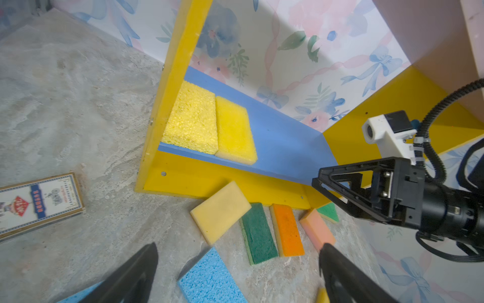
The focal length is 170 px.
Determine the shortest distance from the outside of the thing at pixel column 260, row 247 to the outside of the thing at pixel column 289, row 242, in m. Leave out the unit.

0.03

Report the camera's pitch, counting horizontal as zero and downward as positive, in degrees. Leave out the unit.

39

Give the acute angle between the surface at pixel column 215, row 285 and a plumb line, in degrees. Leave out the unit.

89

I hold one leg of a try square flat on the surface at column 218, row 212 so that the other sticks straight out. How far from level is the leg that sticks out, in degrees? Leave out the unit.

78

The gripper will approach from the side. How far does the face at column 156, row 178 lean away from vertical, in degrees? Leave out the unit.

86

